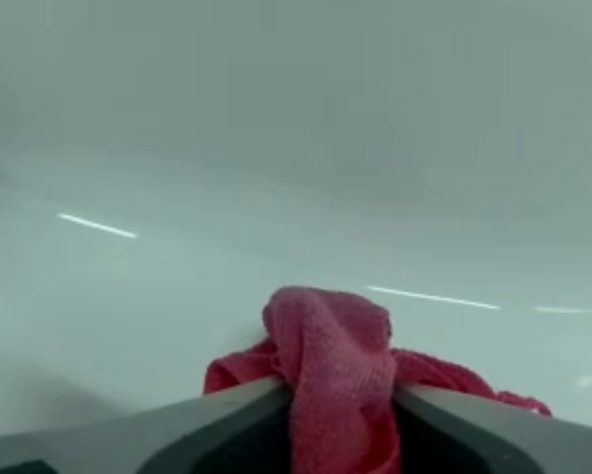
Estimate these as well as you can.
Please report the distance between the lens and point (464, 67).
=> 126 mm
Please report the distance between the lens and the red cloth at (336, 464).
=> 72 mm
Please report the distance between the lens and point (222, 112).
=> 167 mm
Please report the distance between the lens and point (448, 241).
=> 159 mm
